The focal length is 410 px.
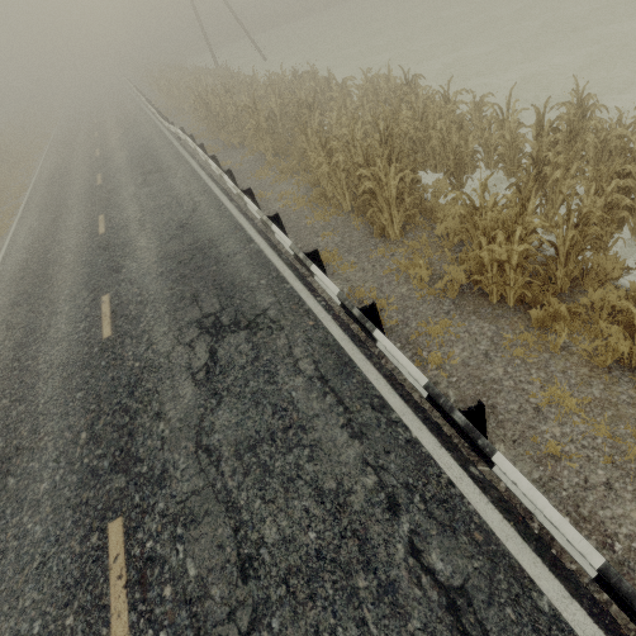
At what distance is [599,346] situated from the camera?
16.2 ft

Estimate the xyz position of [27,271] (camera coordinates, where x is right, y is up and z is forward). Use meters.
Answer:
(-8.48, 1.39, 12.32)

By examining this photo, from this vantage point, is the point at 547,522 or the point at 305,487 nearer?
the point at 547,522

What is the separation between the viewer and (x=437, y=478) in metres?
4.32

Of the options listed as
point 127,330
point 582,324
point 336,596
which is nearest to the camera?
point 336,596

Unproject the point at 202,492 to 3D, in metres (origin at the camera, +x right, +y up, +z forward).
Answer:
(-1.37, -2.08, 5.02)

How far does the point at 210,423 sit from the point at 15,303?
835 centimetres

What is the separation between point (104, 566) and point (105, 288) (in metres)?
6.68

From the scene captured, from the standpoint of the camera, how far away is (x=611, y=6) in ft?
57.5

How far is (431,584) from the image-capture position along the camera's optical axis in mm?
3649

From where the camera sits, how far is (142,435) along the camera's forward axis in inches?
236

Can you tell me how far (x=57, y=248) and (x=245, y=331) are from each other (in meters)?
9.19

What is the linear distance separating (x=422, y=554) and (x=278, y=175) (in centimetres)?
1089

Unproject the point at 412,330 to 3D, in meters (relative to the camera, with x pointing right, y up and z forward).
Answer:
(1.47, -0.17, 6.19)

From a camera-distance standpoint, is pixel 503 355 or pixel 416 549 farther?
pixel 503 355

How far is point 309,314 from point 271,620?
13.8ft

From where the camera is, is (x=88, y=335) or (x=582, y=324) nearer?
(x=582, y=324)

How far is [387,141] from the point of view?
28.0 feet

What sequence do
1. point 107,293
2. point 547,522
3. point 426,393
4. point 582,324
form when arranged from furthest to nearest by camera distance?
point 107,293
point 582,324
point 426,393
point 547,522

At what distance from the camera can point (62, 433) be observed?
21.6 feet

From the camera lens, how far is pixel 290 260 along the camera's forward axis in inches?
341

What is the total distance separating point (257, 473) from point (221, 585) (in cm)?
116

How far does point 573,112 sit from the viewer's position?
778 centimetres
